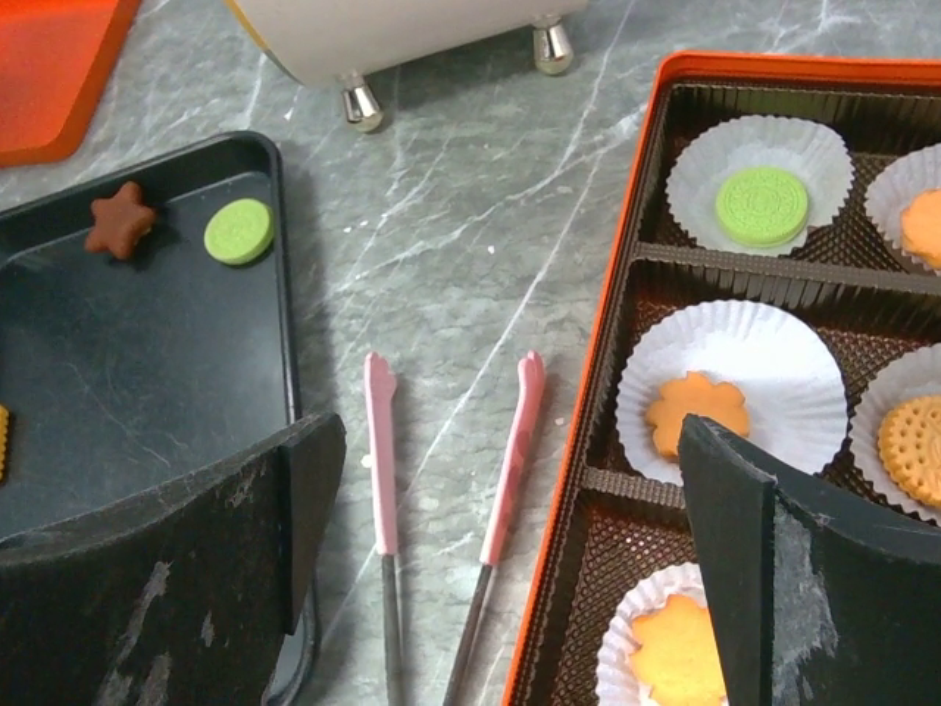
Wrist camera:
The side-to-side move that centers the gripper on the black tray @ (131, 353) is 235 mm left.
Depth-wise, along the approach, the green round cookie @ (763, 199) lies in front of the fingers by 181 mm.
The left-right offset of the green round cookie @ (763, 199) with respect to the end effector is 119 mm right.
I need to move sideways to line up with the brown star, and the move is 254 mm left.
